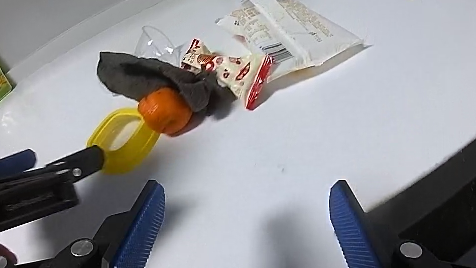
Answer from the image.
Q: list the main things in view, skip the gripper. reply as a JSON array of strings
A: ["dark grey cloth", "orange round fruit-like object", "yellow ring-shaped object", "clear plastic cup-like object", "red and cream wrapper", "white packet with a barcode"]
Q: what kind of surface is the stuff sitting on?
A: a smooth white surface
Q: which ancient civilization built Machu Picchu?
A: The Inca built Machu Picchu in the 15th century.
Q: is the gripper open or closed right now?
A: open
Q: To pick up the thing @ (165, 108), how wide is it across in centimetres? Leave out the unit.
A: 3.9
